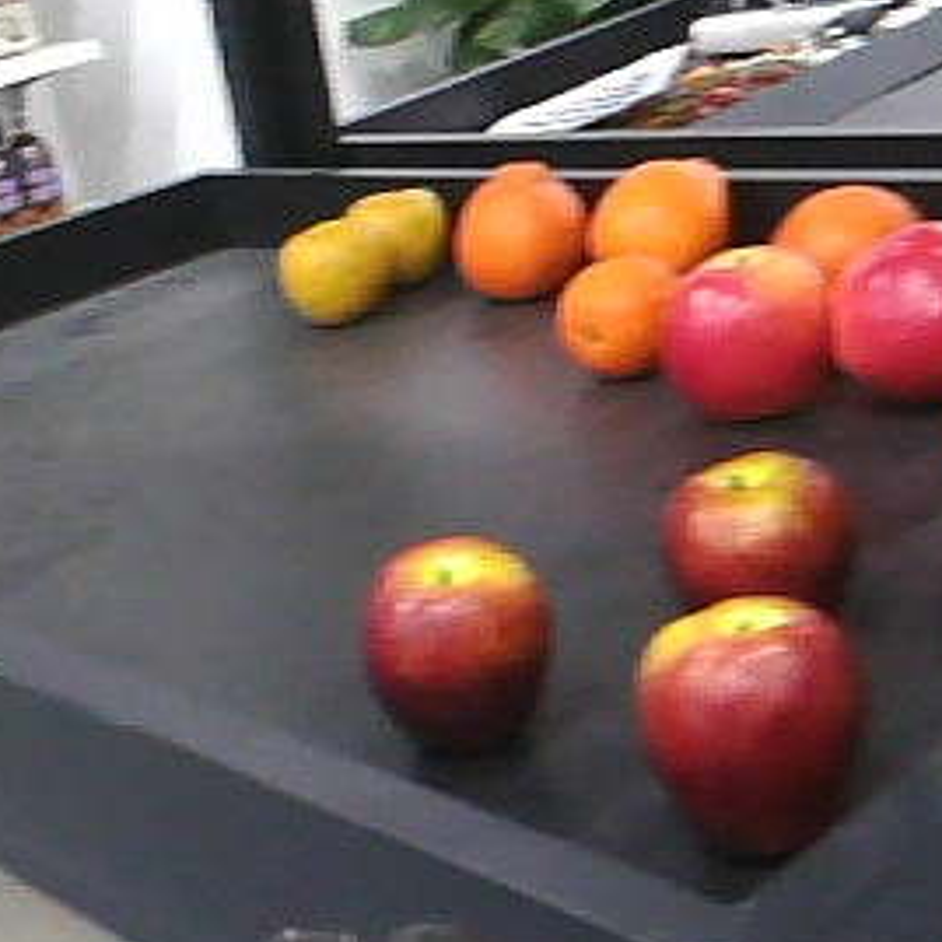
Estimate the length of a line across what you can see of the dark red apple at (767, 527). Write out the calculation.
True size ≈ 7.3 cm
Edges: (663, 525), (852, 530)
Size in the image = √((852 - 663)² + (530 - 525)²) = 189 px
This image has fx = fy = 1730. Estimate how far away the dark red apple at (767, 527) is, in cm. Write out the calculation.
Distance from the camera = focal length · true size / size in the image = 1730 · 7.3 / 189 = 66.8 cm
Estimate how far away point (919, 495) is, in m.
0.835
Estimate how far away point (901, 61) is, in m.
1.689
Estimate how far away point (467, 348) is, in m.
1.209
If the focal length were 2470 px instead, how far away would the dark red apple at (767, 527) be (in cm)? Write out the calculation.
Distance from the camera = focal length · true size / size in the image = 2470 · 7.3 / 189 = 95.4 cm
